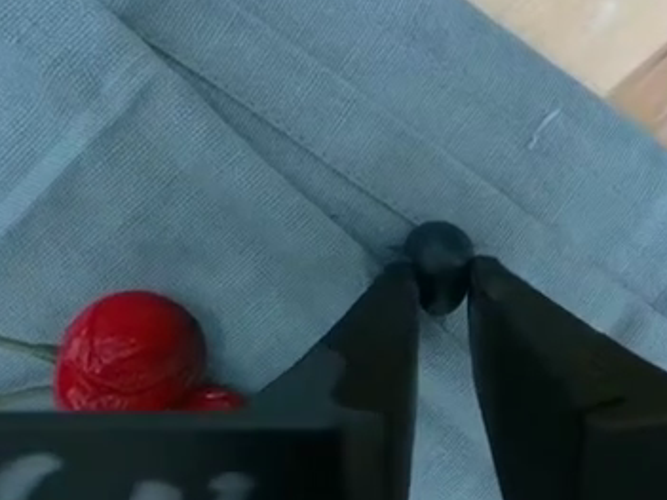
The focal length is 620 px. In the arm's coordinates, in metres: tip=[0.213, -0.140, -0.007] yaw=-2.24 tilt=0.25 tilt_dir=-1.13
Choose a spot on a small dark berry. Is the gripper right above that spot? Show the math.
Small dark berry: at (438, 250)
Where the gripper would land: (439, 288)
Error right in the picture ≈ -0.001 m
Error up in the picture ≈ 0.008 m
Picture right, in the arm's axes = (cos(yaw), sin(yaw)) = (cos(-2.24), sin(-2.24)) = (-0.620, -0.784)
Picture up, in the arm's axes = (-sin(yaw), cos(yaw)) = (0.784, -0.620)
Move = error right × picture right + error up × picture up = -0.001 × (-0.620, -0.784) + 0.008 × (0.784, -0.620) = (0.007, -0.004) m
New position = tip + move = (0.213, -0.140) + (0.007, -0.004) = (0.220, -0.144) m
Length of the move = √(0.007² + (-0.004)²) = 0.008 m
Lined up (within 0.02 m)? 0.008 < 0.02, so yes
